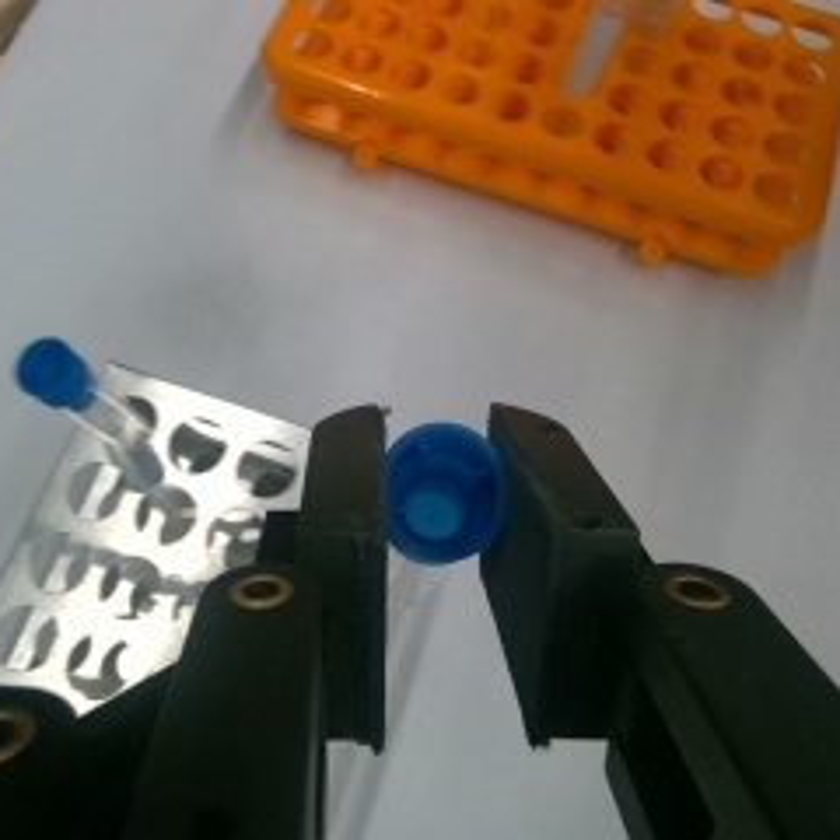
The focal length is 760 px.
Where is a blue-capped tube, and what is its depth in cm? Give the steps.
Position in the image: (446, 491)
Edges: (446, 425), (446, 561)
Size in the image = 561 − 425 = 136 px
Physical size ≈ 1.7 cm
Distance from the camera = focal length × physical size ÷ size in the image = 760 × 1.7 ÷ 136 = 9.5 cm
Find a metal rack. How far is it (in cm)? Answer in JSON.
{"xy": [131, 565], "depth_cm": 22.4}
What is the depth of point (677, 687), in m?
0.061
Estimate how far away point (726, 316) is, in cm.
33.7
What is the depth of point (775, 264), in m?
0.323
